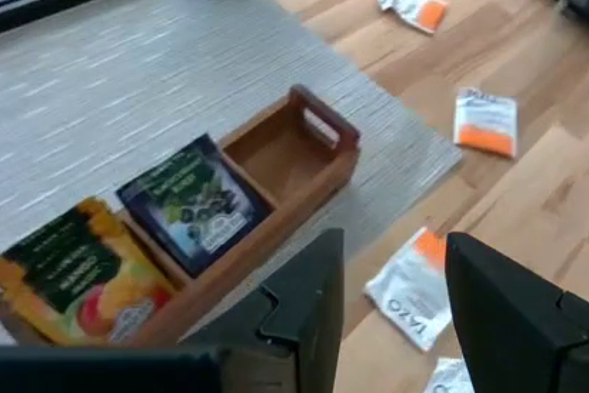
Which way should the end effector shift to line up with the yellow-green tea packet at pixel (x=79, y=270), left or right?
I'd say left.
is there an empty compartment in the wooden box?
yes, the one at the end by the handle is empty.
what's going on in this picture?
a dark gripper is held over a wooden surface with white and orange packets scattered on it, next to a wooden box holding tea packets on a grey mat.
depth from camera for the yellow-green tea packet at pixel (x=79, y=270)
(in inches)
The camera is 10.5 in from the yellow-green tea packet at pixel (x=79, y=270).
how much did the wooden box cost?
can't tell from the photo
